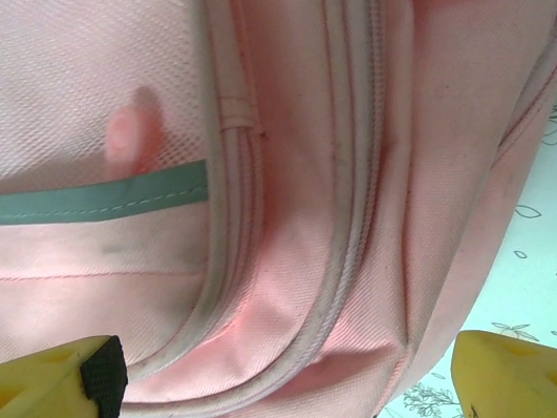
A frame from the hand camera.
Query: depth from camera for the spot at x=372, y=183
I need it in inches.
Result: Its depth is about 4.5 in.
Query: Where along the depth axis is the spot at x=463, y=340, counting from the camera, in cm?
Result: It's 8.9 cm away.
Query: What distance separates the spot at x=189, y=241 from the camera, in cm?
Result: I'd estimate 10.8 cm.
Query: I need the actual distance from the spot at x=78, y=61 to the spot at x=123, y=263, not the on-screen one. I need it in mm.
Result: 58 mm
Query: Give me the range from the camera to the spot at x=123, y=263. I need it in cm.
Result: Roughly 11.4 cm.
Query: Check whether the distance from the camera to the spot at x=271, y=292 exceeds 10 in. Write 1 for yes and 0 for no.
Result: 0
